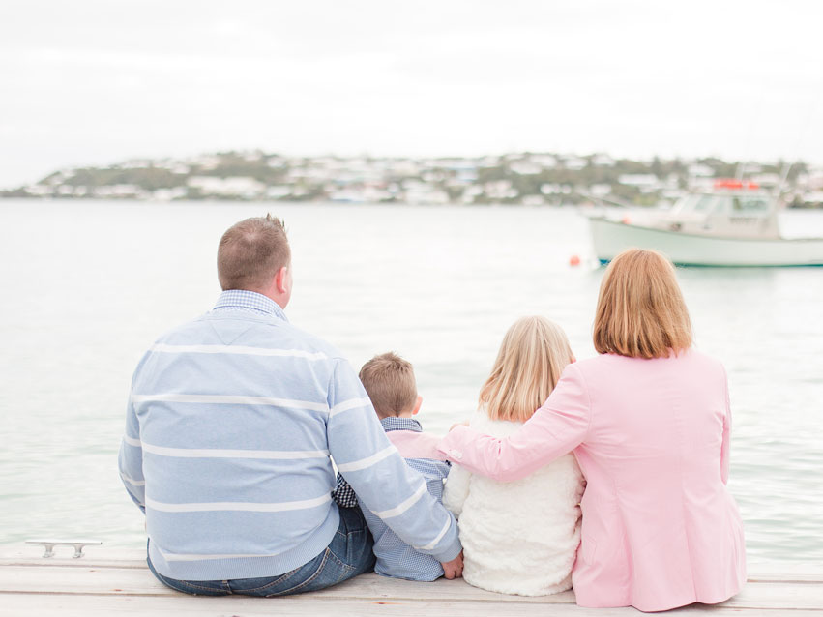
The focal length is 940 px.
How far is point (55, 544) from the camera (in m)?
3.10
